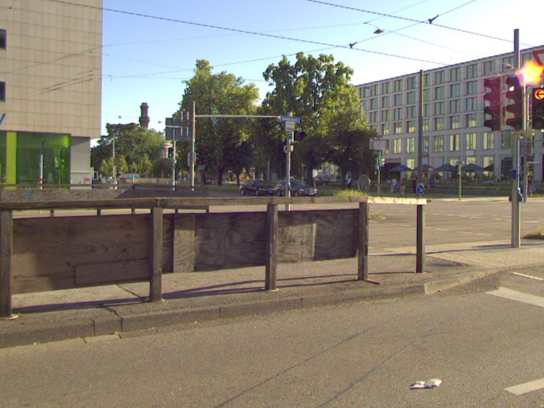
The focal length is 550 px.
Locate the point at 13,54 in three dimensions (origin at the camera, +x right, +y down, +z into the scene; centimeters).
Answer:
(-1719, -955, 3572)

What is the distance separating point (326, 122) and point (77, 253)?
53.8 metres

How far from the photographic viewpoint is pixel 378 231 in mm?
14242

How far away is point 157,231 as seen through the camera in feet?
19.1

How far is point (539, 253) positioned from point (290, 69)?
5793cm

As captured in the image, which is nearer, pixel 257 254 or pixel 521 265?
pixel 257 254

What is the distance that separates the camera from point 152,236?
5717mm

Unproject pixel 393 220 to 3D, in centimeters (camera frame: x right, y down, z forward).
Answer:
(389, 51, 1770)

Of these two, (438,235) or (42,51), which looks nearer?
(438,235)

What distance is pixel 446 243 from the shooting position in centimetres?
1123

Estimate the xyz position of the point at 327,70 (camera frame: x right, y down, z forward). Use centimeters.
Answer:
(670, -1570, 6606)

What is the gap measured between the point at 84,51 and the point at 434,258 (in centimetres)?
3469

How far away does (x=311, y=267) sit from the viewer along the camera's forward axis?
8.10 meters

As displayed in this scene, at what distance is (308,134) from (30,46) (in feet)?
109

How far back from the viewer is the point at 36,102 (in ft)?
120

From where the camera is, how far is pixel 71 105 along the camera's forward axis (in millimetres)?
37797

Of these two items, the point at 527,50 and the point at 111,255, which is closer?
the point at 111,255

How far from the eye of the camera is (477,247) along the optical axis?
419 inches

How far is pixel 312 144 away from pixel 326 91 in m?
9.89

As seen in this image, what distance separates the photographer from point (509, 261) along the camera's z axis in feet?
30.7

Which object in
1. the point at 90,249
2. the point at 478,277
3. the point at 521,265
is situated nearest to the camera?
the point at 90,249

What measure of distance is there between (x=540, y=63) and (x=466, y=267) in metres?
5.09

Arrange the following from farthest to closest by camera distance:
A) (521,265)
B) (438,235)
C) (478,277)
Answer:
(438,235) → (521,265) → (478,277)
